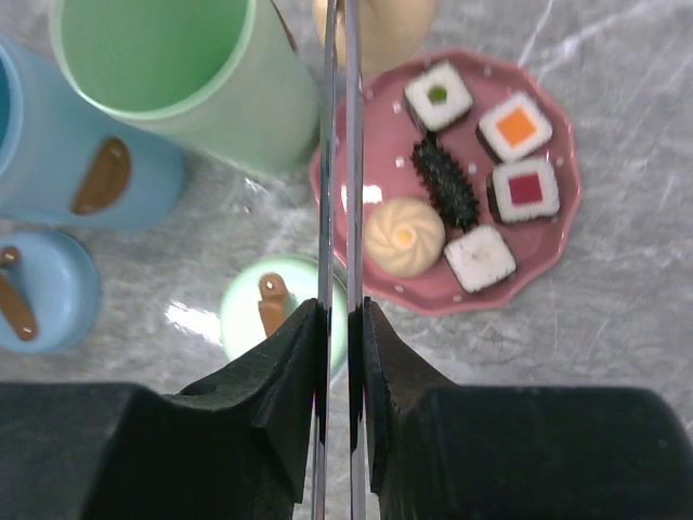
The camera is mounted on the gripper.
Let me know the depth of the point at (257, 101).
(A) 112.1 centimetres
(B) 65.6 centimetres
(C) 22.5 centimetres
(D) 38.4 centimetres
C

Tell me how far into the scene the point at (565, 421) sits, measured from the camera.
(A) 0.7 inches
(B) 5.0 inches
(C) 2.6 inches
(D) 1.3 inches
D

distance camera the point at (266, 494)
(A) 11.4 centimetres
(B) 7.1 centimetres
B

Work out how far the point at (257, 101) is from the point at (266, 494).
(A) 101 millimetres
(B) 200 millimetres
B

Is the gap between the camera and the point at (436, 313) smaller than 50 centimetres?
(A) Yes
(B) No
A

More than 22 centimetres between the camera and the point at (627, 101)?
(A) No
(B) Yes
B

